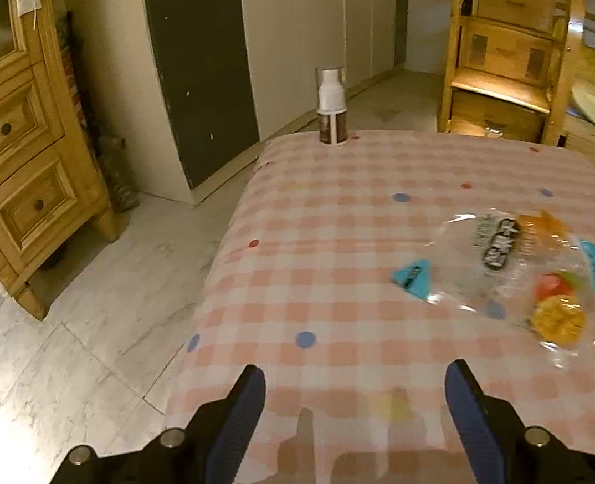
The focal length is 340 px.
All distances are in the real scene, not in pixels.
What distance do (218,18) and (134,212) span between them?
74.2cm

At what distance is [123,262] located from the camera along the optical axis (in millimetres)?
980

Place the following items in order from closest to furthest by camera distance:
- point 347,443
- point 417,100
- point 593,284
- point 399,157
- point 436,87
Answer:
point 347,443 → point 593,284 → point 399,157 → point 417,100 → point 436,87

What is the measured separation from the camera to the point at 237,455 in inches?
3.22

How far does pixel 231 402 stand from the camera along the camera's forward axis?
9.0cm

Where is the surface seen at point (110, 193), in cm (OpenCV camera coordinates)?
(-72.5, -20.4, 117.0)

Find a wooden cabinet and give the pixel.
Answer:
(6, 134)

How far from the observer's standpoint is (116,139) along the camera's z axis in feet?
3.563

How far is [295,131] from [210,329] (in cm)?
141.2

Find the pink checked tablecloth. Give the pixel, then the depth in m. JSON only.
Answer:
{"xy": [355, 301], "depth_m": 0.210}

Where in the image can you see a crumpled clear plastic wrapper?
(517, 268)

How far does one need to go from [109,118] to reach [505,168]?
1.246 m

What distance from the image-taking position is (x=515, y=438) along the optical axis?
61 mm

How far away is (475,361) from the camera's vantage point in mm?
163

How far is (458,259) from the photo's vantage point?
0.742 feet

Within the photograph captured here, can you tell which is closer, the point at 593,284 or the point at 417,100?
the point at 593,284

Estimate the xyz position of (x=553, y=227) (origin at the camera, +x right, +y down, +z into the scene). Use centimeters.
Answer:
(18.6, -1.7, 20.0)

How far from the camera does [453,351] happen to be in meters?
0.171

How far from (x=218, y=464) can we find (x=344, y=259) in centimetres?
18.4

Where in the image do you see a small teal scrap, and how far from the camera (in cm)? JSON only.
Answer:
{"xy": [412, 277], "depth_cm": 21.7}

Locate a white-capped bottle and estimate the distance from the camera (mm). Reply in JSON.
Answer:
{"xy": [332, 108], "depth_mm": 361}

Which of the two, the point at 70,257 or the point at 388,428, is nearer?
the point at 388,428
